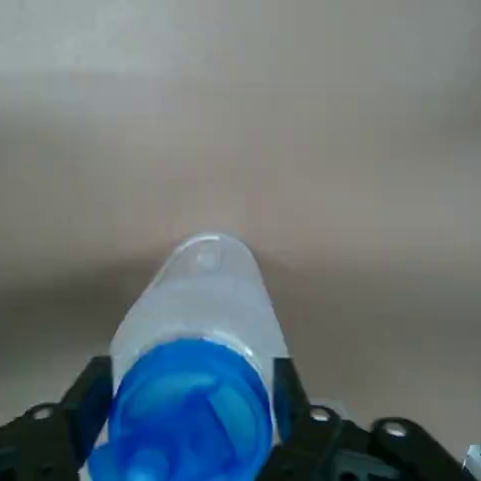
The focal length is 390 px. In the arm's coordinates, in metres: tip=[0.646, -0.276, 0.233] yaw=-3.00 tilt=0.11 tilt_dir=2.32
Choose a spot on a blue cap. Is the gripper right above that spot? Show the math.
Blue cap: pixel (189, 420)
Where the gripper would land: (194, 372)
Offset right in the picture: about -0.002 m
Offset up in the picture: about -0.004 m
Picture right, in the arm's axes = (cos(yaw), sin(yaw)) = (cos(-3.00), sin(-3.00)) = (-0.990, -0.141)
Picture up, in the arm's axes = (-sin(yaw), cos(yaw)) = (0.141, -0.990)
Move = offset right * picture right + offset up * picture up = -0.002 * (-0.990, -0.141) + (-0.004) * (0.141, -0.990) = (0.001, 0.004) m
New position = tip + move = (0.646, -0.276) + (0.001, 0.004) = (0.647, -0.272) m
Distance to move = sqrt(0.001^2 + 0.004^2) = 0.004 m
Lined up (within 0.02 m)? 0.004 < 0.02, so yes
